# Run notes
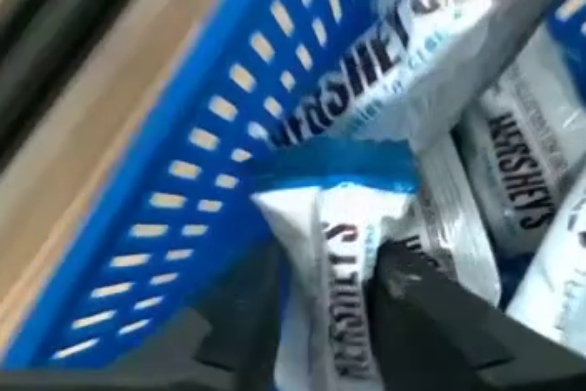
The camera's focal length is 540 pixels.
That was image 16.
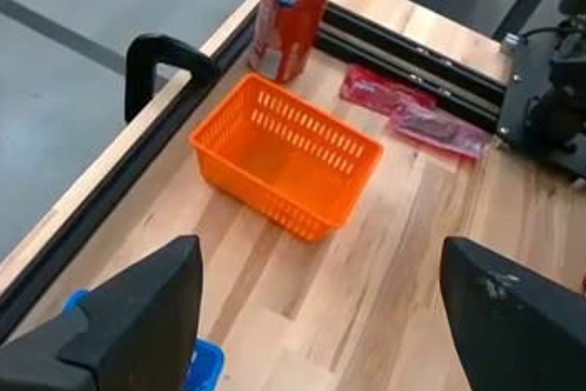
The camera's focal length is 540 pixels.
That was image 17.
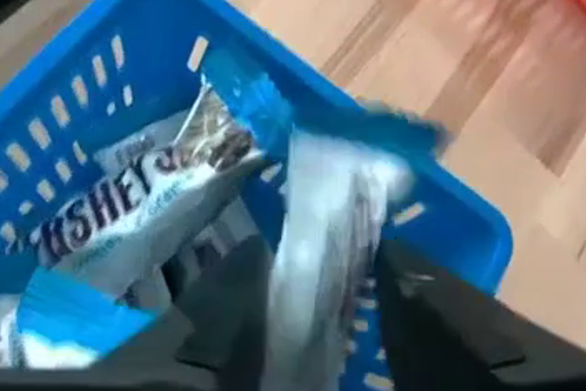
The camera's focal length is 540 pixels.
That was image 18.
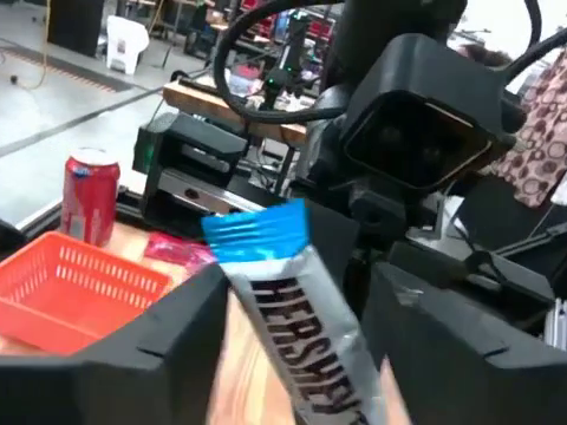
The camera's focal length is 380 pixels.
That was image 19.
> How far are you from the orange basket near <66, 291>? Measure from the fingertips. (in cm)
Measured from the fingertips, the orange basket near <66, 291> is 40.5 cm away.
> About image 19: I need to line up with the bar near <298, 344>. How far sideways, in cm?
Measured sideways from the fingers, the position of the bar near <298, 344> is 0.3 cm left.
